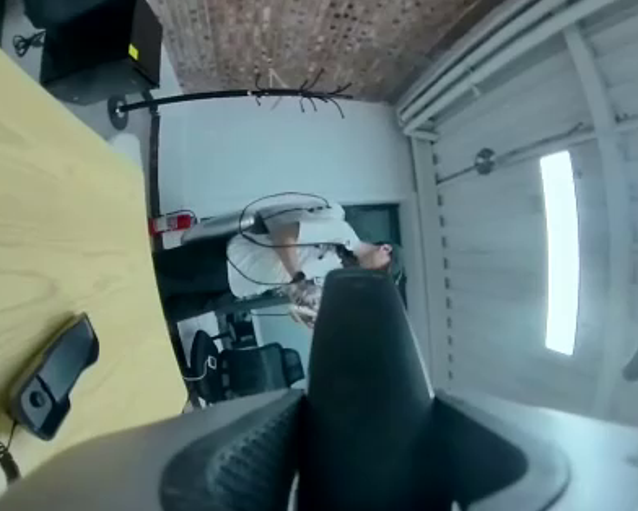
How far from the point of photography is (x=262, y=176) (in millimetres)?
2309

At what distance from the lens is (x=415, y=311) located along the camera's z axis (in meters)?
2.711

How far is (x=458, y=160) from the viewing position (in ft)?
7.043

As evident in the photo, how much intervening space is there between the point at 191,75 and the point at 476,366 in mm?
3859

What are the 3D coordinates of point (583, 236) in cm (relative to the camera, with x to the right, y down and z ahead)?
(166.9, -15.8, 103.4)

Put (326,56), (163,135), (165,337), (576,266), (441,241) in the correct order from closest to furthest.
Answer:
(165,337), (576,266), (326,56), (163,135), (441,241)

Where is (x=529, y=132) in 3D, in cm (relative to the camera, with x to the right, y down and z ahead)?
(152.9, -97.5, 134.0)

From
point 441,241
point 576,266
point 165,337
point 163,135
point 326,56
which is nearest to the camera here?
point 165,337

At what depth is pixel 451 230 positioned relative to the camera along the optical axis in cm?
236.6

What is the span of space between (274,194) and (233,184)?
1.270 feet

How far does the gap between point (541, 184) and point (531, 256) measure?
55.4 cm

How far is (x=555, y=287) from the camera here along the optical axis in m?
0.996

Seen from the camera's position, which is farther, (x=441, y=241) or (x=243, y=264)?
(x=441, y=241)

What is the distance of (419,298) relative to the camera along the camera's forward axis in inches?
103.46

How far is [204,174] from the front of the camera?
7.243ft

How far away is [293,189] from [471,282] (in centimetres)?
197.5

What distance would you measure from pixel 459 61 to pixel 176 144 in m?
2.551

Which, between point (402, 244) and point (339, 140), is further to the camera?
point (402, 244)

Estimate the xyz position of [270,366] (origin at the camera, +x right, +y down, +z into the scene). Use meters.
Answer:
(-0.438, 0.957, 2.021)

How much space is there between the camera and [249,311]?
264.2 cm

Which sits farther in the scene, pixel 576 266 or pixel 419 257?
pixel 419 257

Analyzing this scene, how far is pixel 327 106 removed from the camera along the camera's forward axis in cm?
243.3

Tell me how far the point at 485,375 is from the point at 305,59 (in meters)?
3.379
